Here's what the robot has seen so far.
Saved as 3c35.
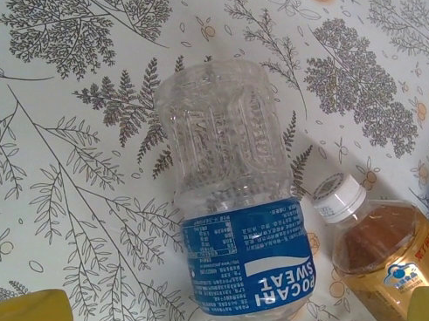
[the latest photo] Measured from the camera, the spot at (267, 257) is 146 millimeters away.
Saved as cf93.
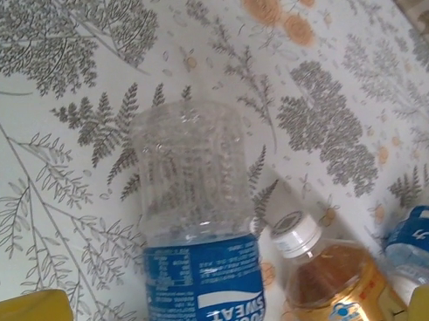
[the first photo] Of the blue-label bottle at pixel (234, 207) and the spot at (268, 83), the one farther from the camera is the spot at (268, 83).
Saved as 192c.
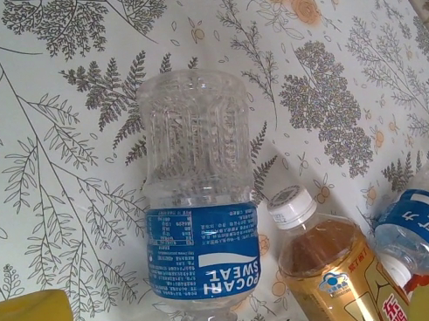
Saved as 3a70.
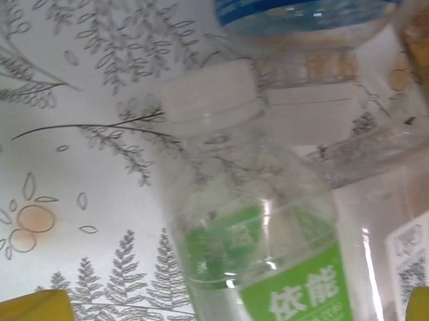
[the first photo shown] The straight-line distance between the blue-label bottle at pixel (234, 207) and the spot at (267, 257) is 26 millimeters.
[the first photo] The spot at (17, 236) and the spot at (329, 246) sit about 191 millimeters from each other.
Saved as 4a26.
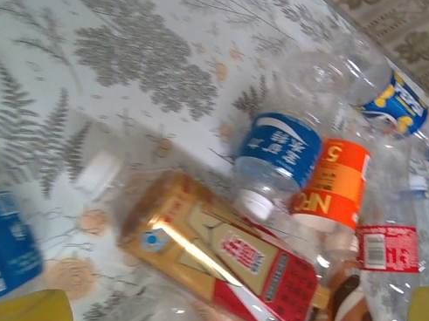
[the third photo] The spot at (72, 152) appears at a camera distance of 203 millimeters.
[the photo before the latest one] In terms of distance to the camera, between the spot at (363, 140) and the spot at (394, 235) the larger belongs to the spot at (363, 140).
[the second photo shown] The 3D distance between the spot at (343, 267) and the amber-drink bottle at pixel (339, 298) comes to 19 millimeters.
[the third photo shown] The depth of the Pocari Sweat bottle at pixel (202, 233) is 165 millimeters.
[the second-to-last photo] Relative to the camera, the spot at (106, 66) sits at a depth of 135 millimeters.
